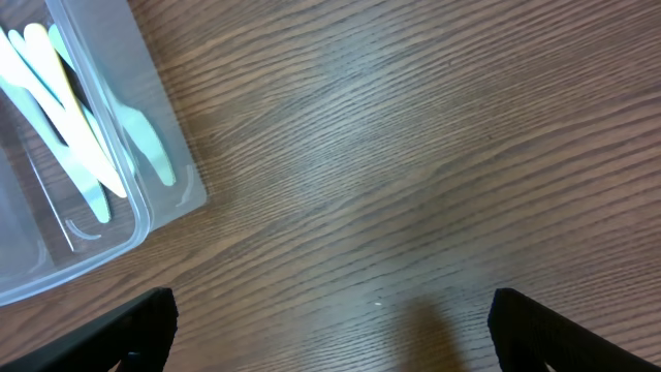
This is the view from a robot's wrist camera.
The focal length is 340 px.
The white plastic utensil near x=131, y=119 is to the right of the end effector, true?
Answer: nope
How far forward is the white plastic utensil near x=131, y=119, measured from the fingertips along where the gripper points?
Answer: roughly 0.228 m
